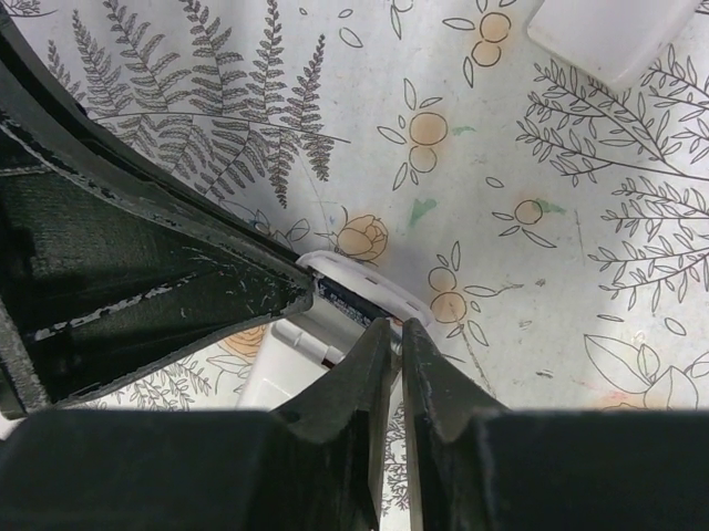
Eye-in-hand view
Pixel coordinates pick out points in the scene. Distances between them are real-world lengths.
| distance between the point at (201, 50) and the point at (402, 183) | 3.6 inches |
| the point at (402, 183) depth | 6.4 inches |
| which farther the point at (201, 50) or the point at (526, 276) | The point at (201, 50) |
| closest between the point at (248, 60) and the point at (578, 137) | The point at (578, 137) |
| depth order the point at (400, 276) vs the point at (340, 427) - farther | The point at (400, 276) |
